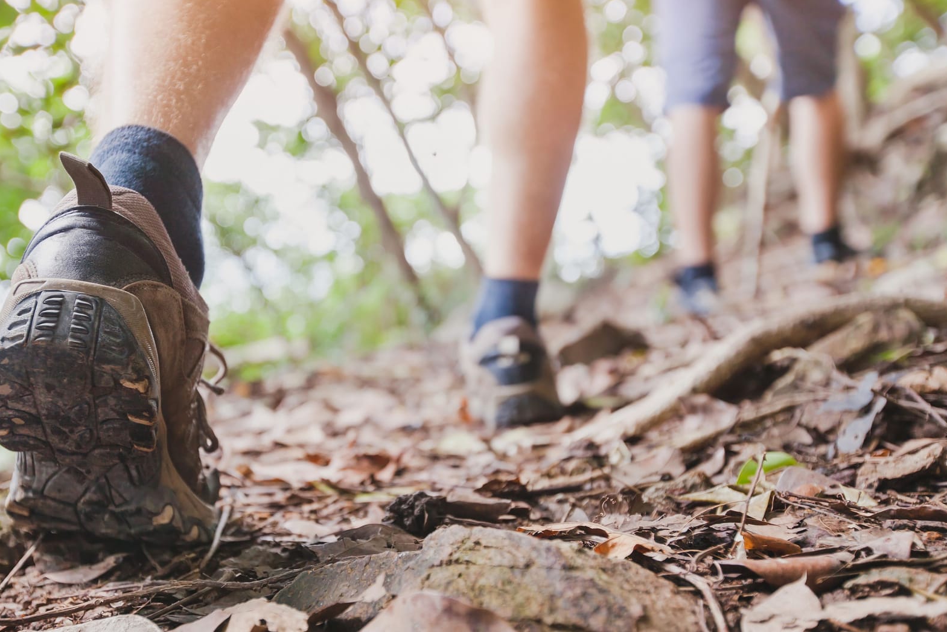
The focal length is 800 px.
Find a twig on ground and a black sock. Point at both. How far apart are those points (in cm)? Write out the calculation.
Twig on ground: at (79, 606), depth ≈ 37.3 cm
Black sock: at (159, 184), depth ≈ 43.3 cm
Offset in the image plane ≈ 20.8 cm
Depth offset = 43.3 − 37.3 = 6.0 cm
Total distance = √(offset in the image plane² + depth offset²) = √(20.8² + 6.0²) = 21.6 cm
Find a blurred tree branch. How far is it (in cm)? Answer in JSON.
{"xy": [352, 153], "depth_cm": 166.8}
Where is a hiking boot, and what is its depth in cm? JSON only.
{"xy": [102, 373], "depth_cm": 36.6}
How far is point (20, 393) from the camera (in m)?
0.37
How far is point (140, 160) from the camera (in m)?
0.43
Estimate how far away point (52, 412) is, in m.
0.37
